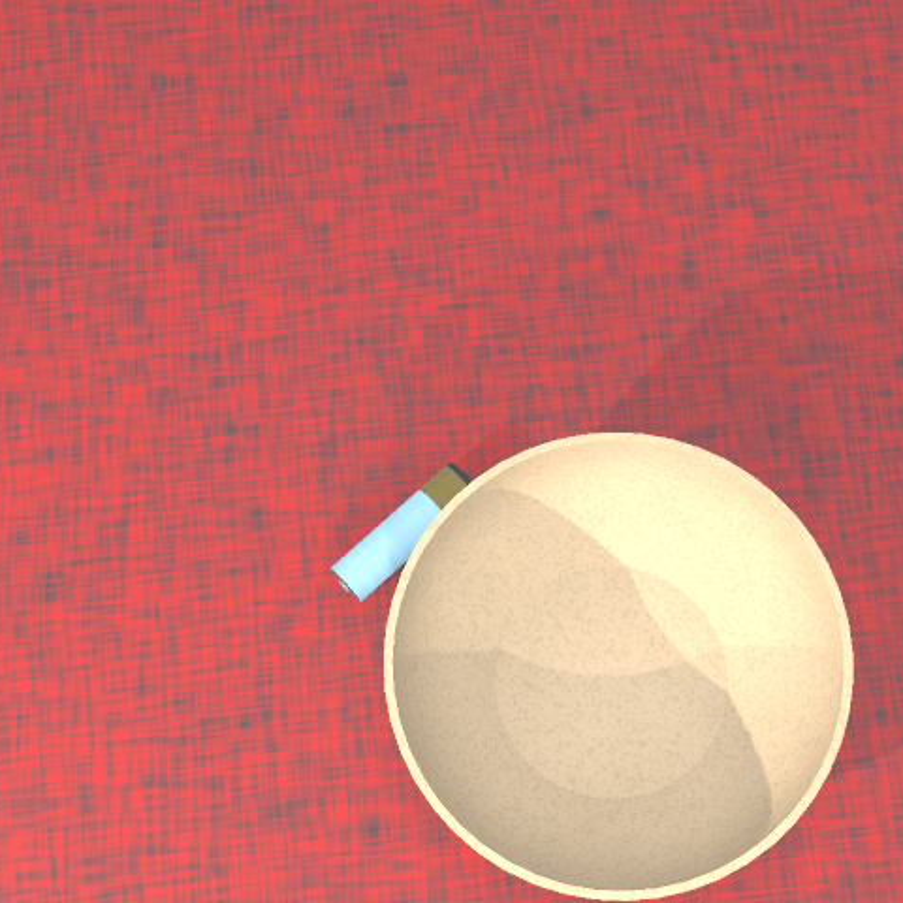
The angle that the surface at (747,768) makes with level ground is 42°.
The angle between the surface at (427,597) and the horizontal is 65°.
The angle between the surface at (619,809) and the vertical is 56°.
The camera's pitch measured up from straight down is 17°.
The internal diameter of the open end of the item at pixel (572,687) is 163 mm.
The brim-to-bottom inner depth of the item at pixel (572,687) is 58 mm.
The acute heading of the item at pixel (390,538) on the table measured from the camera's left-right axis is 42°.
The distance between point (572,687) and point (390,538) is 93 mm.
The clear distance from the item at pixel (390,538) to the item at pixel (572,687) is 23 mm.
